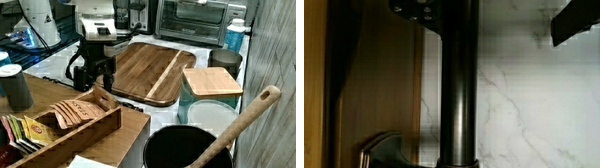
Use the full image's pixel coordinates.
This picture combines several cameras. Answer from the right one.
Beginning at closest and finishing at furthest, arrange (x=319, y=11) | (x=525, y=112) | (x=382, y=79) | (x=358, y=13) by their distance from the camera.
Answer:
(x=319, y=11), (x=358, y=13), (x=382, y=79), (x=525, y=112)

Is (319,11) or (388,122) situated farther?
(388,122)

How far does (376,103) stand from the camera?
0.13 metres

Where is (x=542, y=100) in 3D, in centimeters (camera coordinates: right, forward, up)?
(7.7, 19.2, -1.7)

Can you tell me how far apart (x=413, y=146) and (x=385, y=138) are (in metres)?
0.07

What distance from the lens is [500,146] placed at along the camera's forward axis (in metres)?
0.20

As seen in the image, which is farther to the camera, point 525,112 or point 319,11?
point 525,112

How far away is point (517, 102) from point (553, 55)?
5.3 centimetres

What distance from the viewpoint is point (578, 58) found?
18.7 cm

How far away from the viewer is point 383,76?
0.14m

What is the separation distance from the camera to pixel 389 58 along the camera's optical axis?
0.14 metres

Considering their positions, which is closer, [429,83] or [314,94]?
[314,94]

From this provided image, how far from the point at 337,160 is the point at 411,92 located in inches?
3.67

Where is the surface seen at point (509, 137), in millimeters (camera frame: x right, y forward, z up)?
(49, 196, -50)

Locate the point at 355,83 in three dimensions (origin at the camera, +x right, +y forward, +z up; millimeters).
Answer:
(-50, 108, -1)

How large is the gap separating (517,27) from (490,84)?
0.06 m

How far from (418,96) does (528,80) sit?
0.10 m

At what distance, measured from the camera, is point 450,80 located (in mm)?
119

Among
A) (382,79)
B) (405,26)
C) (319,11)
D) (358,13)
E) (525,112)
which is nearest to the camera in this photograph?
(319,11)

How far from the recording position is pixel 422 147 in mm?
206

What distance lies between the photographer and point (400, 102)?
0.16 m

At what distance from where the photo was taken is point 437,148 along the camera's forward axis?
205 millimetres
